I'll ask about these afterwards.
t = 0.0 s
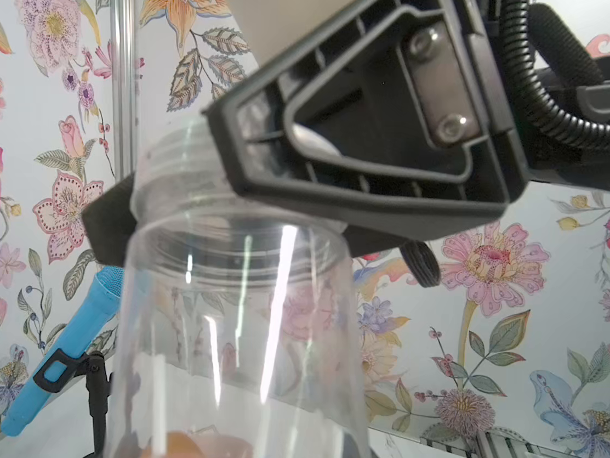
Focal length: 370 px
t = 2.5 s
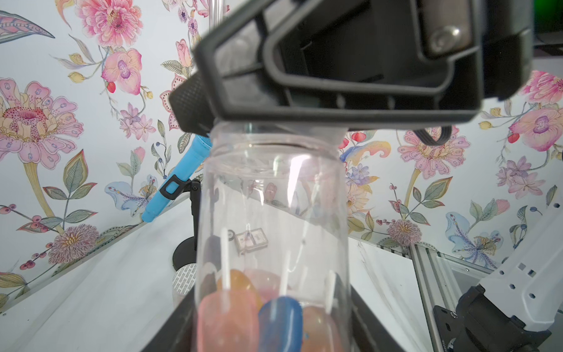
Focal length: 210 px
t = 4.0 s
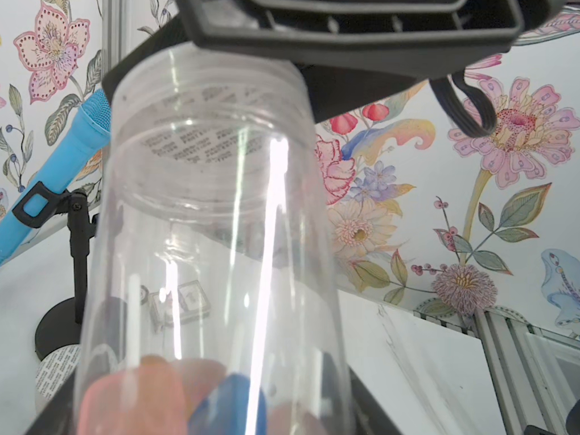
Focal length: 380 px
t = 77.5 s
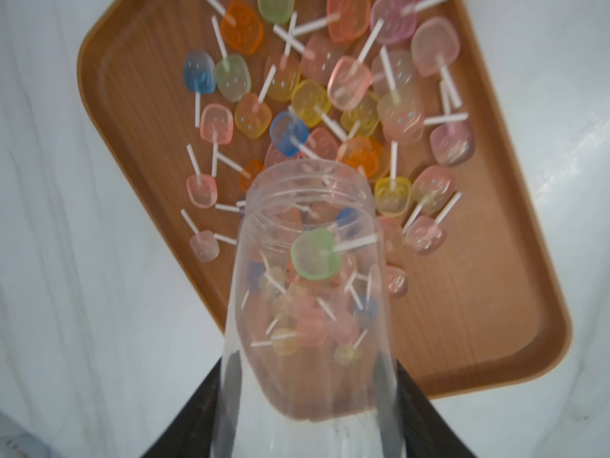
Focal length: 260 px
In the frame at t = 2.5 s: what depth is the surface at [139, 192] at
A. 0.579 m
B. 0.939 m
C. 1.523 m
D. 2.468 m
A.
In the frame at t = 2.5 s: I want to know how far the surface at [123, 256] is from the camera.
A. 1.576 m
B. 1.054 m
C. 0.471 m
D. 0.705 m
C.
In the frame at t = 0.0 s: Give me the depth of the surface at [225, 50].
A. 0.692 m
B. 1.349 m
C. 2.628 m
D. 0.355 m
A.
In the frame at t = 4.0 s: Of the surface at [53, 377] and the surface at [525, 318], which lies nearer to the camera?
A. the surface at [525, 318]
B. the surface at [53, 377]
B.
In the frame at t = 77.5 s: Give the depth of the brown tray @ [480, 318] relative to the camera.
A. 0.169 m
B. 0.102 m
A.
